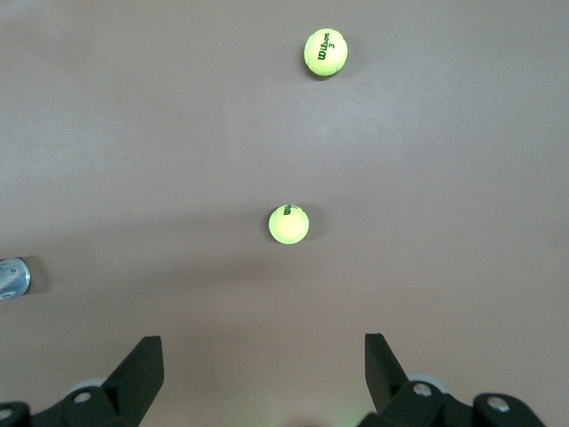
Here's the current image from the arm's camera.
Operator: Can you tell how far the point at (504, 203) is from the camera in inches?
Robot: around 23.8 inches
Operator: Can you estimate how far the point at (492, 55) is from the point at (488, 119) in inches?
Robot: around 4.0 inches
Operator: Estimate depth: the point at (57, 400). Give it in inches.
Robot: around 27.9 inches
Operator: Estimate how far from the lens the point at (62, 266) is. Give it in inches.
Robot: around 25.9 inches
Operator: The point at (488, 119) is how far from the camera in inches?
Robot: around 22.8 inches
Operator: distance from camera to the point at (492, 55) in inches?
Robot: around 22.1 inches
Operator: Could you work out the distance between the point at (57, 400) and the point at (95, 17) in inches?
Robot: around 29.5 inches
